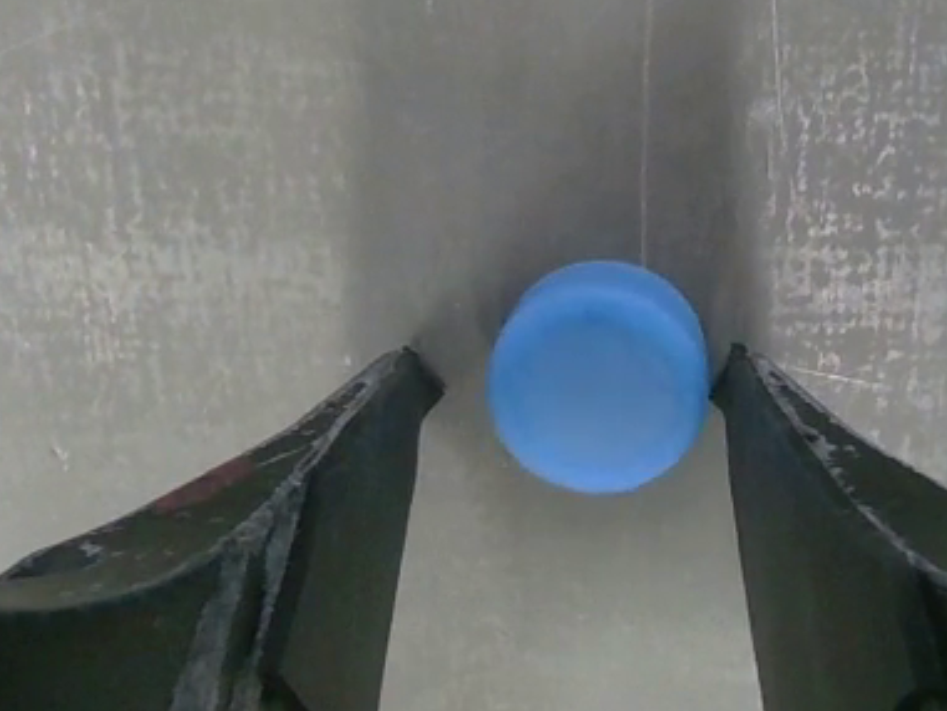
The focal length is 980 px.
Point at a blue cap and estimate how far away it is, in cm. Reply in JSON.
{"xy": [602, 359], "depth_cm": 13.5}
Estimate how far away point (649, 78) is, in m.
0.14
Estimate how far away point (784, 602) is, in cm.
10.8
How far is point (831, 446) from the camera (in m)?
0.10
